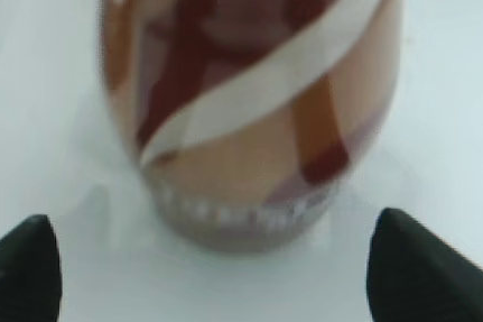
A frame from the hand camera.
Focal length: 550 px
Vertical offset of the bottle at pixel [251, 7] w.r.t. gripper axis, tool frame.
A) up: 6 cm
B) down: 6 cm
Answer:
A) up: 6 cm
